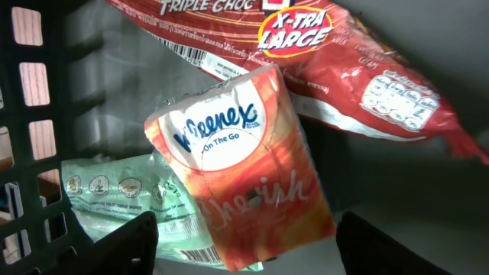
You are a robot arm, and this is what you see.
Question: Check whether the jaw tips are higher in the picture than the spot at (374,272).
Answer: Yes.

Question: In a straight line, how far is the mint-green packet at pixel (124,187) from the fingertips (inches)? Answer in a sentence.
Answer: Distance is 3.1 inches.

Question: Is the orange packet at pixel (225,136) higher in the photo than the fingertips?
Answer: Yes.

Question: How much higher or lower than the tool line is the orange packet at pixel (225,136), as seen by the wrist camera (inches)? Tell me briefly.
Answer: 1.4 inches up in the tool frame.

